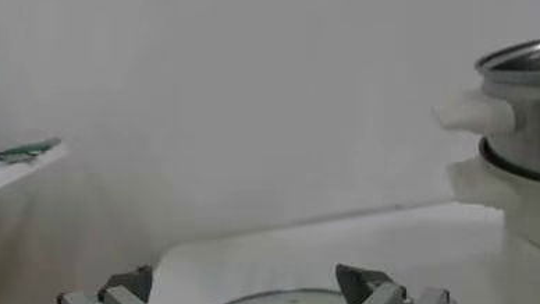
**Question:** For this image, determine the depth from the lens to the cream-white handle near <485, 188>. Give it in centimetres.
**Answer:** The cream-white handle near <485, 188> sits about 35.7 centimetres away.

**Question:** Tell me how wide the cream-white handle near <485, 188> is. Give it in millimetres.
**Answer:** Something like 31 millimetres.

